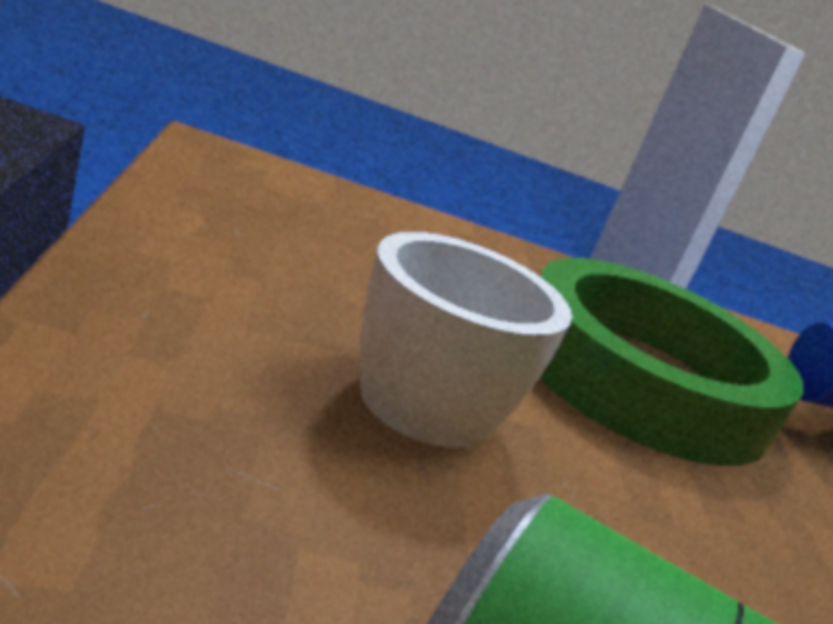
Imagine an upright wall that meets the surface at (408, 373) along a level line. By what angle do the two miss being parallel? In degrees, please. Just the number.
11
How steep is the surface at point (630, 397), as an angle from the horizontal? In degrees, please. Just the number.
90
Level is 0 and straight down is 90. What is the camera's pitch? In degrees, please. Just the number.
23
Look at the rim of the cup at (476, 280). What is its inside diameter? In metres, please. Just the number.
0.045
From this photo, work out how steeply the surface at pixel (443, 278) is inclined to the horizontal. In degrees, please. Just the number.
85
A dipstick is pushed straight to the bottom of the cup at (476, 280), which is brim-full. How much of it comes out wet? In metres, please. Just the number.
0.035
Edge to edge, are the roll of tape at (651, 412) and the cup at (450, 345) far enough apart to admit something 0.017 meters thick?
yes
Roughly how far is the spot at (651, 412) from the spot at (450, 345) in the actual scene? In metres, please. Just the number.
0.089
